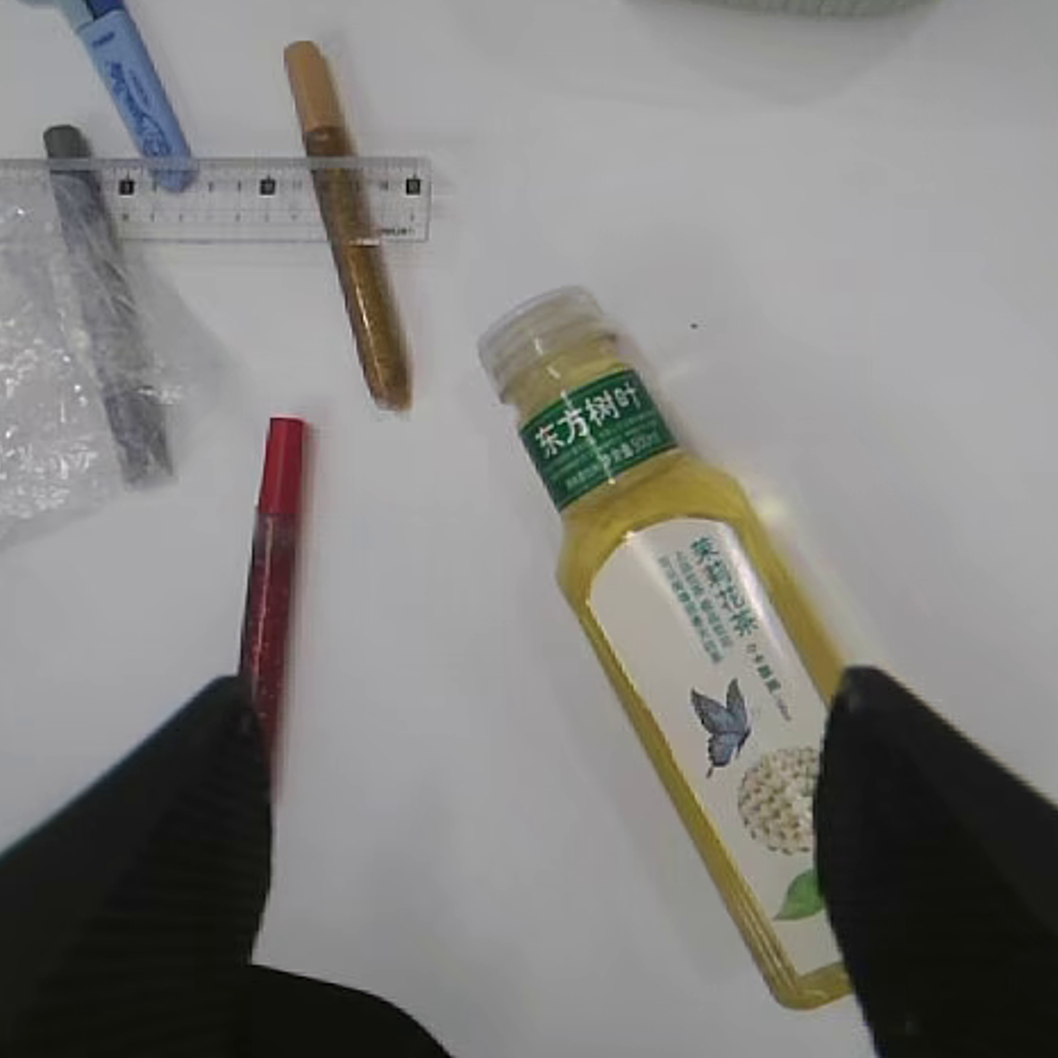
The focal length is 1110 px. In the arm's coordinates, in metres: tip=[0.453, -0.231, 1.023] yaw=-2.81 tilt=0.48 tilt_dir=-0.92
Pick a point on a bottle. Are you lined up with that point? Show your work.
Bottle: at (720, 661)
Where the gripper would land: (628, 581)
Offset right in the picture ≈ 0.024 m
Offset up in the picture ≈ -0.021 m
Picture right, in the arm's axes = (cos(yaw), sin(yaw)) = (cos(-2.81), sin(-2.81)) = (-0.946, -0.326)
Picture up, in the arm's axes = (-sin(yaw), cos(yaw)) = (0.326, -0.946)
Move = offset right × picture right + offset up × picture up = 0.024 × (-0.946, -0.326) + (-0.021) × (0.326, -0.946) = (-0.030, 0.012) m
New position = tip + move = (0.453, -0.231) + (-0.030, 0.012) = (0.423, -0.219) m
Distance to move = √((-0.030)² + 0.012²) = 0.032 m
Lined up (within 0.02 m)? 0.032 ≥ 0.02, so no
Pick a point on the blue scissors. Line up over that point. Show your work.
Blue scissors: at (116, 46)
Where the gripper would land: (628, 581)
Offset right in the picture ≈ -0.184 m
Offset up in the picture ≈ 0.183 m
Picture right, in the arm's axes = (cos(yaw), sin(yaw)) = (cos(-2.81), sin(-2.81)) = (-0.946, -0.326)
Picture up, in the arm's axes = (-sin(yaw), cos(yaw)) = (0.326, -0.946)
Move = offset right × picture right + offset up × picture up = -0.184 × (-0.946, -0.326) + 0.183 × (0.326, -0.946) = (0.234, -0.113) m
New position = tip + move = (0.453, -0.231) + (0.234, -0.113) = (0.687, -0.344) m
Distance to move = √(0.234² + (-0.113)²) = 0.260 m
Lined up already (within 0.02 m)? 0.260 ≥ 0.02, so no
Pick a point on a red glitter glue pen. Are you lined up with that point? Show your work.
Red glitter glue pen: at (278, 514)
Where the gripper would land: (628, 581)
Offset right in the picture ≈ -0.118 m
Offset up in the picture ≈ 0.017 m
Picture right, in the arm's axes = (cos(yaw), sin(yaw)) = (cos(-2.81), sin(-2.81)) = (-0.946, -0.326)
Picture up, in the arm's axes = (-sin(yaw), cos(yaw)) = (0.326, -0.946)
Move = offset right × picture right + offset up × picture up = -0.118 × (-0.946, -0.326) + 0.017 × (0.326, -0.946) = (0.117, 0.022) m
New position = tip + move = (0.453, -0.231) + (0.117, 0.022) = (0.570, -0.209) m
Distance to move = √(0.117² + 0.022²) = 0.119 m
Lined up (within 0.02 m)? 0.119 ≥ 0.02, so no
